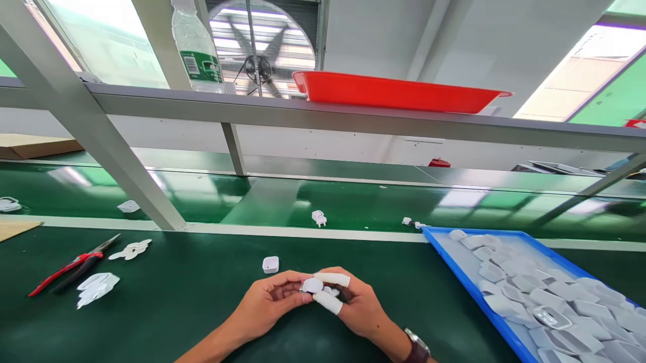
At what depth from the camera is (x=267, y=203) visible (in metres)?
0.623

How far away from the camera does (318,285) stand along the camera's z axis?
0.890 feet

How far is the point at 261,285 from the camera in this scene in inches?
9.98

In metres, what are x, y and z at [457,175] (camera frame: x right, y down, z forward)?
(2.103, -0.133, 2.496)

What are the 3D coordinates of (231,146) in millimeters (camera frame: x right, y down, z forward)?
(-421, -216, 725)

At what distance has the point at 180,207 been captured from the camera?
59.8cm

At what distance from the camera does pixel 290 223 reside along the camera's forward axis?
1.742 feet

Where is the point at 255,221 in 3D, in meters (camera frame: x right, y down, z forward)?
(-0.228, 0.176, 0.531)

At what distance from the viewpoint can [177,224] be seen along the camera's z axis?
1.565ft

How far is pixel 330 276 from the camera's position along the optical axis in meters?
0.281

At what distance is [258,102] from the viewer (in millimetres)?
266

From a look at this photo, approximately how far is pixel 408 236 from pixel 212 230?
58.3 centimetres

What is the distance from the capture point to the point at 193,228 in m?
0.481
